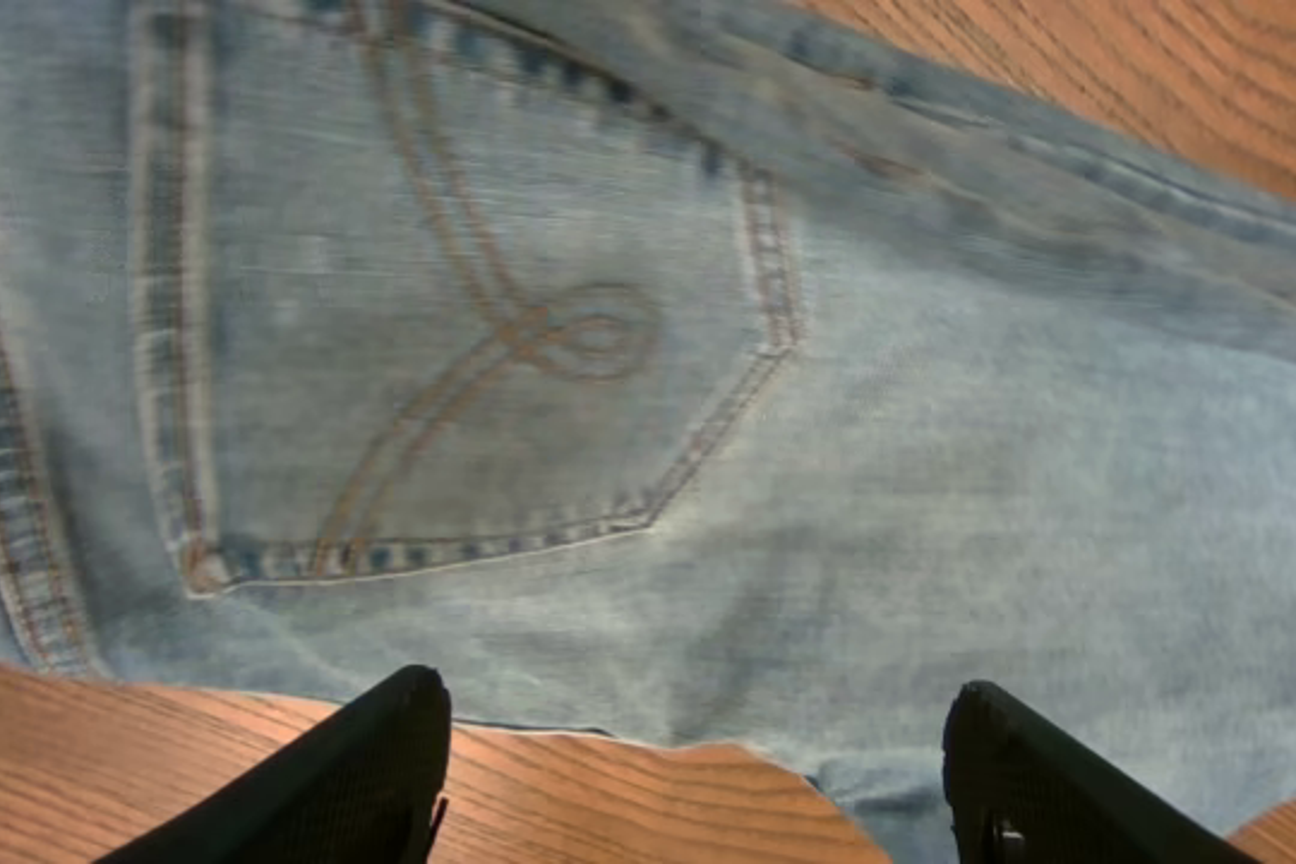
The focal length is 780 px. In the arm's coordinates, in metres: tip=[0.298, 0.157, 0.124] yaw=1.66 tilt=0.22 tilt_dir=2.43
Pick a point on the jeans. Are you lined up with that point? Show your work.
Jeans: at (613, 356)
Going straight down, the gripper lands at: (625, 412)
Offset right in the image ≈ -0.003 m
Offset up in the image ≈ 0.016 m
Image right, in the arm's axes = (cos(yaw), sin(yaw)) = (cos(1.66), sin(1.66)) = (-0.089, 0.996)
Image up, in the arm's axes = (-sin(yaw), cos(yaw)) = (-0.996, -0.089)
Move = offset right * image right + offset up * image up = -0.003 * (-0.089, 0.996) + 0.016 * (-0.996, -0.089) = (-0.016, -0.004) m
New position = tip + move = (0.298, 0.157) + (-0.016, -0.004) = (0.282, 0.153) m
Distance to move = sqrt((-0.016)^2 + (-0.004)^2) = 0.016 m
Lined up (within 0.02 m)? 0.016 < 0.02, so yes
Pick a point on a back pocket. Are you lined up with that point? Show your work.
Back pocket: at (469, 315)
Going straight down, the gripper lands at: (625, 412)
Offset right in the image ≈ -0.041 m
Offset up in the image ≈ 0.029 m
Image right, in the arm's axes = (cos(yaw), sin(yaw)) = (cos(1.66), sin(1.66)) = (-0.089, 0.996)
Image up, in the arm's axes = (-sin(yaw), cos(yaw)) = (-0.996, -0.089)
Move = offset right * image right + offset up * image up = -0.041 * (-0.089, 0.996) + 0.029 * (-0.996, -0.089) = (-0.025, -0.043) m
New position = tip + move = (0.298, 0.157) + (-0.025, -0.043) = (0.273, 0.114) m
Distance to move = sqrt((-0.025)^2 + (-0.043)^2) = 0.050 m
Lined up (within 0.02 m)? 0.050 >= 0.02, so no
